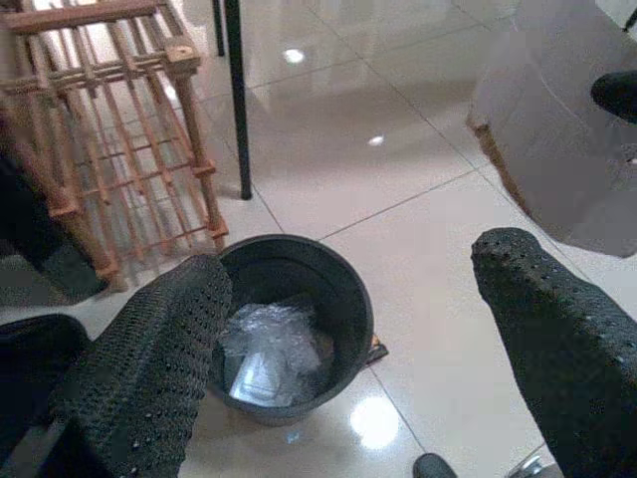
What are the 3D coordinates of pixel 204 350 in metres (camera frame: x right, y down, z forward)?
(-0.025, 0.024, 0.086)

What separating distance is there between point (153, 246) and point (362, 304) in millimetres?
478

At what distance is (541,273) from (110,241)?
870 mm

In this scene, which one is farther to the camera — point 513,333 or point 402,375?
point 402,375

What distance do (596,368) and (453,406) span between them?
2.424 feet

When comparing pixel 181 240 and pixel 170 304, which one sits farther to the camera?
pixel 181 240

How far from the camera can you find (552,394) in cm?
7.1

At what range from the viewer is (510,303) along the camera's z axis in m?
0.084

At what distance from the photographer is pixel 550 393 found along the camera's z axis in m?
0.072

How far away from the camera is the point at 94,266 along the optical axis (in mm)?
691

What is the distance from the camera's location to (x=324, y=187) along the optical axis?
95.6 centimetres

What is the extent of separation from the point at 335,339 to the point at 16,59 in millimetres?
569

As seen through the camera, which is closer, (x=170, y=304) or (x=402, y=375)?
(x=170, y=304)

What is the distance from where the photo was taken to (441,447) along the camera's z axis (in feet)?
2.236

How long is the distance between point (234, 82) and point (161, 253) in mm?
366

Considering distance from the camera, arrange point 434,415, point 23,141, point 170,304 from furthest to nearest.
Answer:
point 434,415 > point 23,141 > point 170,304

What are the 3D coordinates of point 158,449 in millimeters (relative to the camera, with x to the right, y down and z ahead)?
(-26, 34, 64)

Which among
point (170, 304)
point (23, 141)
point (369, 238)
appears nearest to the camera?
point (170, 304)

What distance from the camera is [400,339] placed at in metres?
0.775

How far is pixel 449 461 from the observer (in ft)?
2.206

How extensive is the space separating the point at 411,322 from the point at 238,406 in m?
0.419

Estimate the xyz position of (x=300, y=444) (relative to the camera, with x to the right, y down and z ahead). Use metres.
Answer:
(-0.037, 0.339, 0.666)

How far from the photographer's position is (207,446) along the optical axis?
65.2 cm
